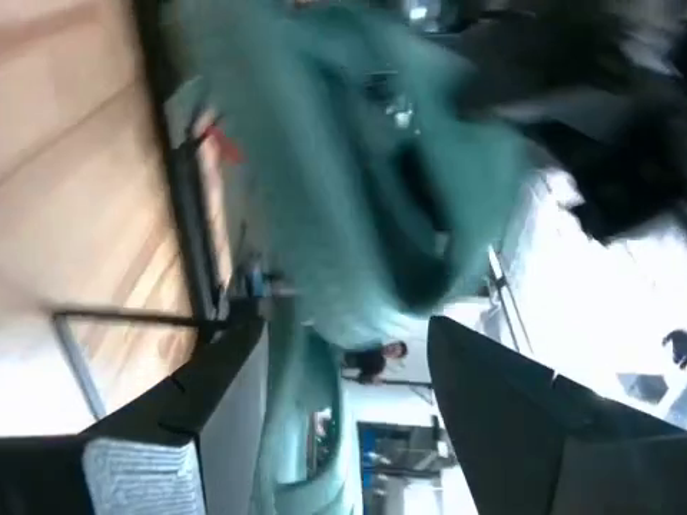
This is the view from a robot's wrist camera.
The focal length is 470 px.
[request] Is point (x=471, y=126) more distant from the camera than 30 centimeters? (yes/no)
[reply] No.
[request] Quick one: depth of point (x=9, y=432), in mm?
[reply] About 272 millimeters.
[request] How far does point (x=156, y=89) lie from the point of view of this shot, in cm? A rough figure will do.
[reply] About 45 centimeters.
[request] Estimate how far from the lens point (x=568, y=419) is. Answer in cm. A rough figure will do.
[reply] About 6 centimeters.
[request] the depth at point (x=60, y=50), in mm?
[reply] About 306 millimeters.
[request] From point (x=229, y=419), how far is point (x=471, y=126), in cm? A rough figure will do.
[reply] About 15 centimeters.
